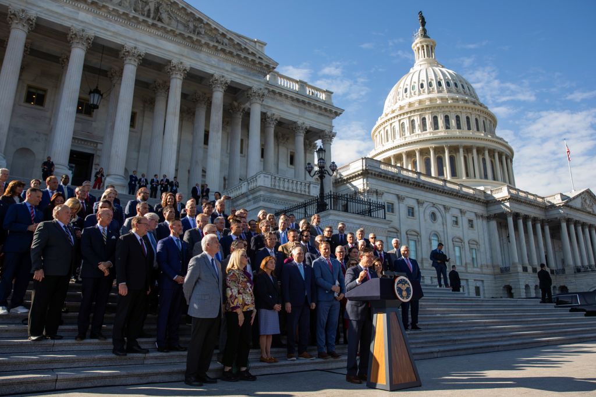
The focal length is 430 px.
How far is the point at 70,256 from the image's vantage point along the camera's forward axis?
23.4 feet

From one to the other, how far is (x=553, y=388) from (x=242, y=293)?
16.1ft

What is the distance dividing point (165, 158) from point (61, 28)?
9.73 metres

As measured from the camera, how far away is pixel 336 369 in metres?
8.16

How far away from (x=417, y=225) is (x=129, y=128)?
109ft

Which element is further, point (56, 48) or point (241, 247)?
point (56, 48)

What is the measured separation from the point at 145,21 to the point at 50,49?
6593 millimetres

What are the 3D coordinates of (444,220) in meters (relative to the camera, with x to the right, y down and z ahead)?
(18.08, 2.66, 52.75)

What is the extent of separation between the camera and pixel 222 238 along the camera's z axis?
9.52 metres

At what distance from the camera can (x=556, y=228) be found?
69000mm

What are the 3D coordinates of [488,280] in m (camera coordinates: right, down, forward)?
(25.03, 10.78, 56.09)

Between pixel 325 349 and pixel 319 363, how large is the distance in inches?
26.6

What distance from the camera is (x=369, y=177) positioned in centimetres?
4569

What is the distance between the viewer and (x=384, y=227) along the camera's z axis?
2244cm

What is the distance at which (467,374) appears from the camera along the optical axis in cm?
758

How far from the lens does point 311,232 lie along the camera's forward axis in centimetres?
1252

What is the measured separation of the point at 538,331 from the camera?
14.4m

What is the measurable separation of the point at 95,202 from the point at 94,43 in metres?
21.5

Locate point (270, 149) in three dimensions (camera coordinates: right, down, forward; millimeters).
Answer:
(-2267, -4144, 35781)

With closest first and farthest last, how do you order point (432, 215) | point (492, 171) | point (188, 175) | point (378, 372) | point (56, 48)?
point (378, 372) → point (56, 48) → point (188, 175) → point (432, 215) → point (492, 171)

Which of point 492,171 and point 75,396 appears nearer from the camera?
point 75,396

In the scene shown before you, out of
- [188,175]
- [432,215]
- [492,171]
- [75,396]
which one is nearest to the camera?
[75,396]

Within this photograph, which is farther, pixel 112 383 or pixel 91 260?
pixel 91 260
